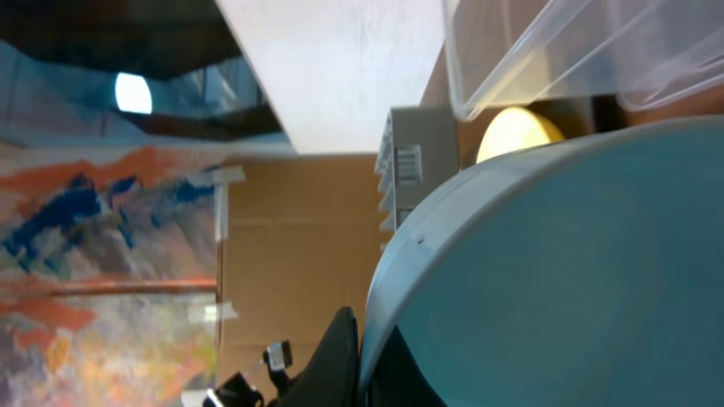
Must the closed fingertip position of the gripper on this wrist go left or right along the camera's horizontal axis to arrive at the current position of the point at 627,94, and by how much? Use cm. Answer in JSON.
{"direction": "right", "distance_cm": 15.4}

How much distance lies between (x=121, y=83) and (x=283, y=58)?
737 millimetres

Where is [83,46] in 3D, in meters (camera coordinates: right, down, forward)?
(-0.733, -0.413, 0.967)

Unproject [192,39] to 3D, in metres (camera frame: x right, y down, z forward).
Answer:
(-0.409, -0.403, 0.900)

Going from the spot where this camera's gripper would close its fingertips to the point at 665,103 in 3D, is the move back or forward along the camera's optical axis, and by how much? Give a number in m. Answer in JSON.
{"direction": "forward", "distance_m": 0.089}

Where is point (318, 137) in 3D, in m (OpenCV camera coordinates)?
(-0.116, -0.187, 1.062)

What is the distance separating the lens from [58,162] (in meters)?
1.278

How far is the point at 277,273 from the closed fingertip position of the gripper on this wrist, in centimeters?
111.9

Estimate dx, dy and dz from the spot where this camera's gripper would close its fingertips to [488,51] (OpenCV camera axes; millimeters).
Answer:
(68, -113, 95)

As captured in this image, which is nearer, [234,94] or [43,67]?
[234,94]

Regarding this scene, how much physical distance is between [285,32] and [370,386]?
64.2cm

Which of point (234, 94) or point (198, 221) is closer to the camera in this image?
point (234, 94)

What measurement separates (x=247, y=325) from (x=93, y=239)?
2.069 ft

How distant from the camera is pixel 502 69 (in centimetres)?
14.7

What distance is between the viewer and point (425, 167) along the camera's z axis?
1.846ft

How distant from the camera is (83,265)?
124.8 centimetres

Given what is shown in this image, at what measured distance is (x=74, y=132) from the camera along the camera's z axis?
1.274m

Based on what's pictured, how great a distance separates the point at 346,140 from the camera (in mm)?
1092

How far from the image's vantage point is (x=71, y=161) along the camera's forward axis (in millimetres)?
1277

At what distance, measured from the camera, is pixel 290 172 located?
120.8 centimetres

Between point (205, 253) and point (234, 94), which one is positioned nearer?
point (234, 94)

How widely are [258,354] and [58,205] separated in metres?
0.885

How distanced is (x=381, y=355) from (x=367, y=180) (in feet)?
3.701

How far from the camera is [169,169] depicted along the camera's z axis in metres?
1.254

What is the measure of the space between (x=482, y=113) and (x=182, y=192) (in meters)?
1.093
